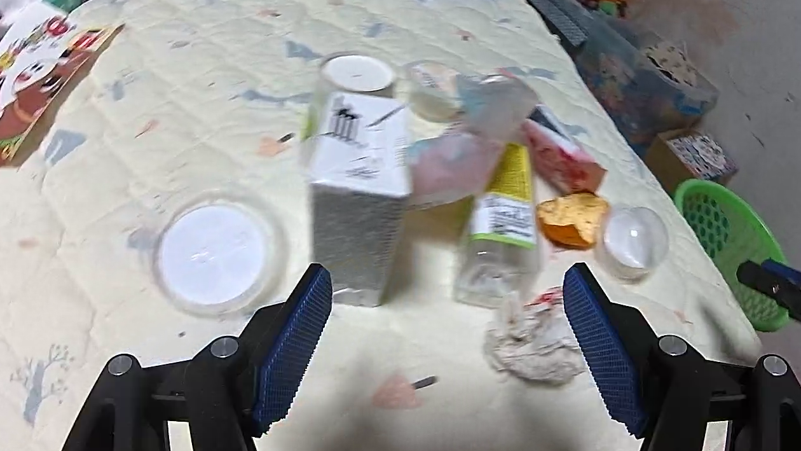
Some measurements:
Prompt: What's the actual width across the white carton at 360,187 in m?
Response: Close to 0.039 m.

Prompt: Could you check which is nearer to the camera, the cream quilted bedspread at 205,92 or the white carton at 360,187?
Response: That would be the white carton.

Prompt: Report the point-to-point distance between the crumpled tissue at 529,340 and the cream quilted bedspread at 205,92. Answer in m.
Response: They're about 0.343 m apart.

